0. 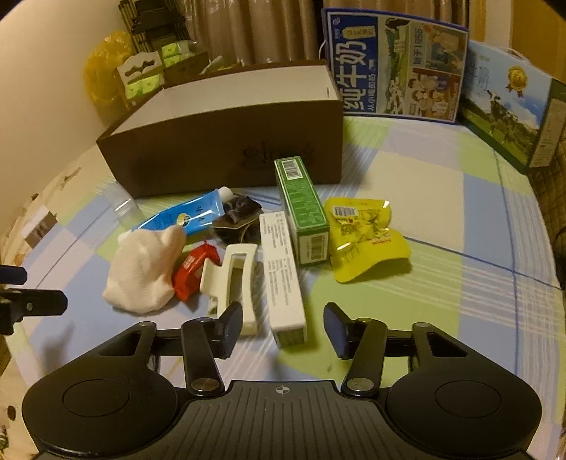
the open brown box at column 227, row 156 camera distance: 12.4 inches.
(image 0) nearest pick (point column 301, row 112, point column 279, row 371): Point column 279, row 371.
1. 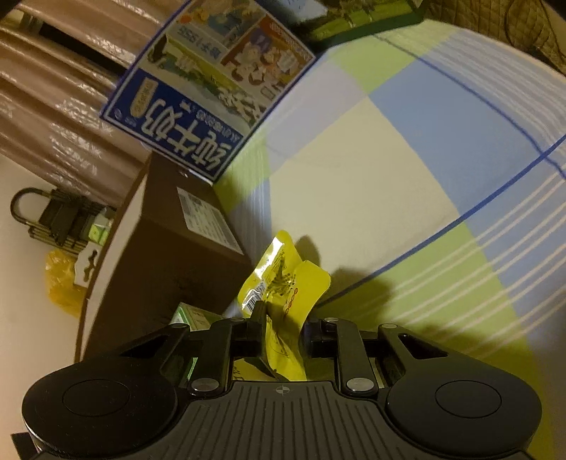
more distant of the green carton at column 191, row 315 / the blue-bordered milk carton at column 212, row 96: The blue-bordered milk carton.
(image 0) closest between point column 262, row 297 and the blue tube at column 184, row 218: Point column 262, row 297.
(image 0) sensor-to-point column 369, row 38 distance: 13.5 inches.
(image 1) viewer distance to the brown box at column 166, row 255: 7.9 inches.
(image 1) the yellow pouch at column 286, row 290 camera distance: 5.5 inches.
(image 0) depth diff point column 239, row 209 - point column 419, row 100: -5.8 inches.
